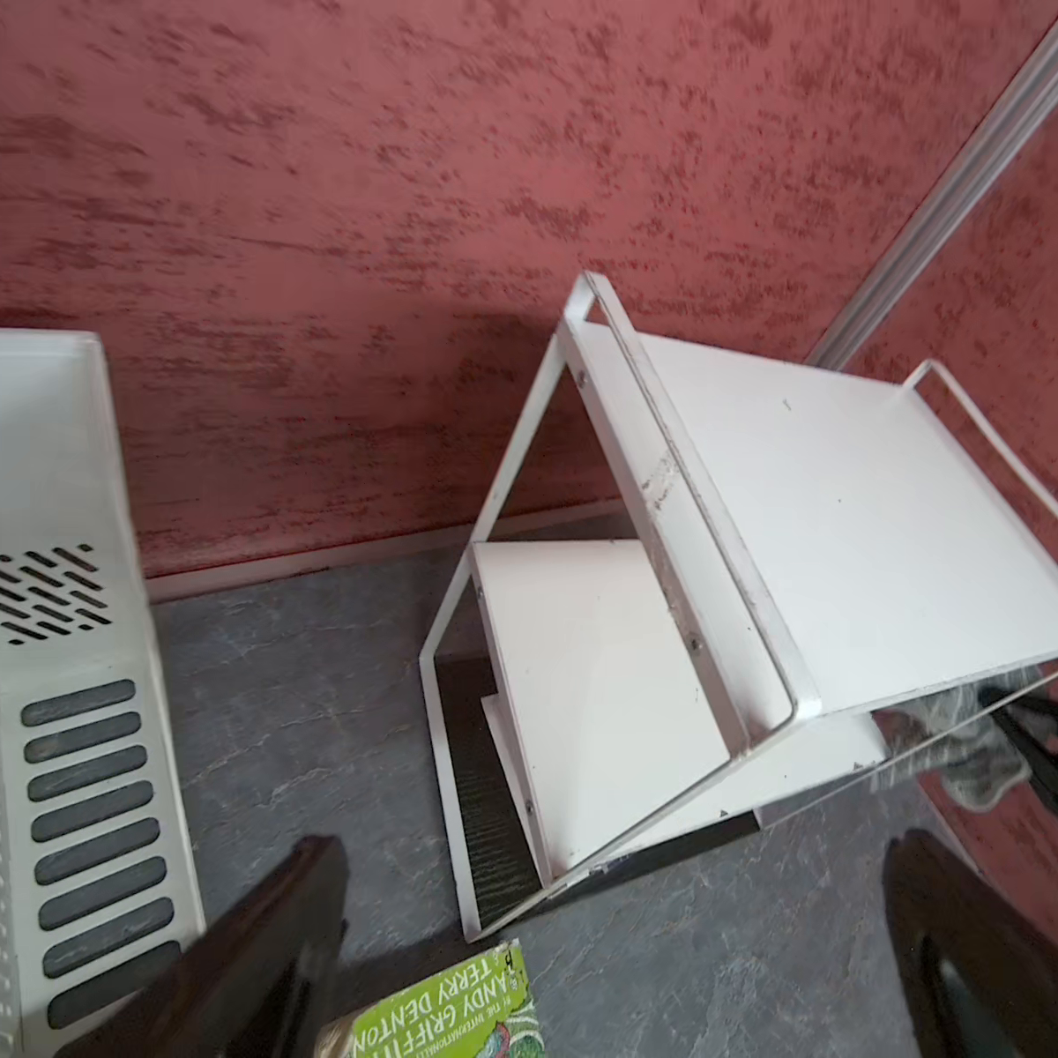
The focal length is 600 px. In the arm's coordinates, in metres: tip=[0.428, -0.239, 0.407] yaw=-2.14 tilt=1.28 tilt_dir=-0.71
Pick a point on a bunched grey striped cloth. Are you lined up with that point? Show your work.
Bunched grey striped cloth: at (959, 742)
Going straight down, the gripper lands: below the image
Error right in the image ≈ 0.367 m
Error up in the image ≈ 0.171 m
Image right, in the arm's axes = (cos(yaw), sin(yaw)) = (cos(-2.14), sin(-2.14)) = (-0.539, -0.842)
Image up, in the arm's axes = (-sin(yaw), cos(yaw)) = (0.842, -0.539)
Move = error right × image right + error up × image up = 0.367 × (-0.539, -0.842) + 0.171 × (0.842, -0.539) = (-0.054, -0.401) m
New position = tip + move = (0.428, -0.239) + (-0.054, -0.401) = (0.374, -0.640) m
Distance to move = √((-0.054)² + (-0.401)²) = 0.405 m
Lined up (within 0.02 m)? 0.405 ≥ 0.02, so no
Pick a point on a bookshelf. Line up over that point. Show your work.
Bookshelf: at (858, 531)
Going straight down, the gripper lands: below the image
Error right in the image ≈ 0.151 m
Error up in the image ≈ 0.169 m
Image right, in the arm's axes = (cos(yaw), sin(yaw)) = (cos(-2.14), sin(-2.14)) = (-0.539, -0.842)
Image up, in the arm's axes = (-sin(yaw), cos(yaw)) = (0.842, -0.539)
Move = error right × image right + error up × image up = 0.151 × (-0.539, -0.842) + 0.169 × (0.842, -0.539) = (0.061, -0.218) m
New position = tip + move = (0.428, -0.239) + (0.061, -0.218) = (0.489, -0.457) m
Distance to move = √(0.061² + (-0.218)²) = 0.226 m
Lined up to begin with (within 0.02 m)? 0.226 ≥ 0.02, so no
